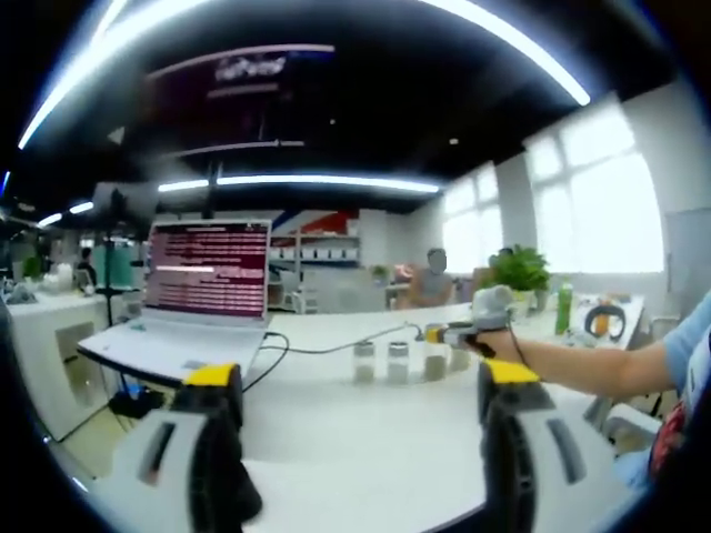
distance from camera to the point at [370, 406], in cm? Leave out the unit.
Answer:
36.5
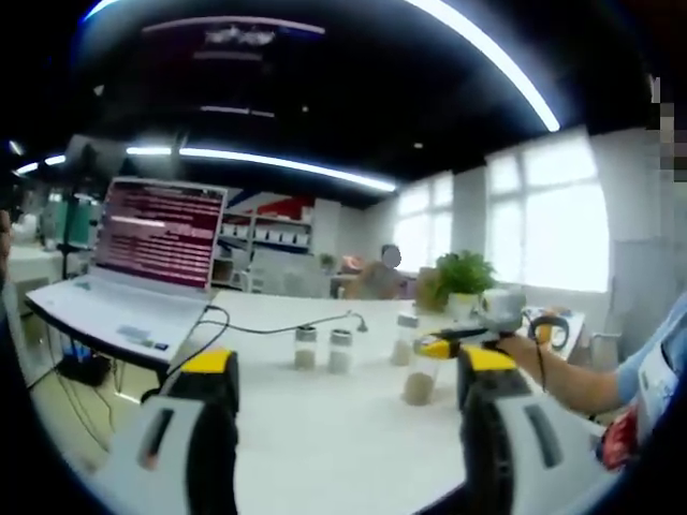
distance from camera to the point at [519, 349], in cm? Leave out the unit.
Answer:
25.1
